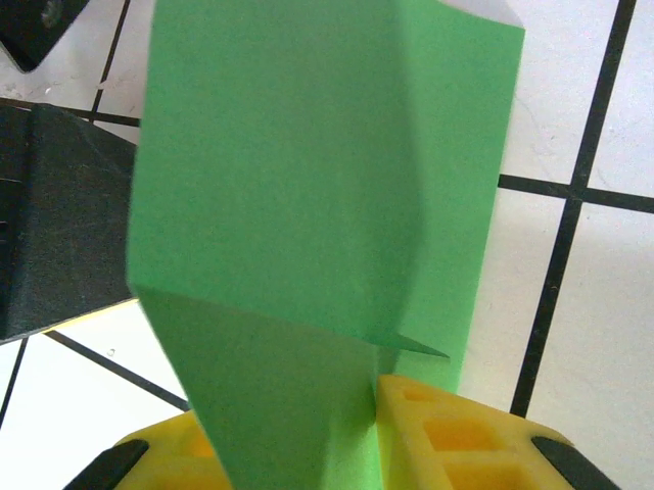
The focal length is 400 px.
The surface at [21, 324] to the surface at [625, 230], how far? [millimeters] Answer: 148
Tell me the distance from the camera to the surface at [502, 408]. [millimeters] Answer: 106
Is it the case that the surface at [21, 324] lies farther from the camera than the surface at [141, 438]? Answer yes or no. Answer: Yes.
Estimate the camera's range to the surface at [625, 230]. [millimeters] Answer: 101
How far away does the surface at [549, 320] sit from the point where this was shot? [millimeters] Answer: 105
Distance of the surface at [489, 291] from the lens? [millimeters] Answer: 112
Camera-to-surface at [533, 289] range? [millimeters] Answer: 107
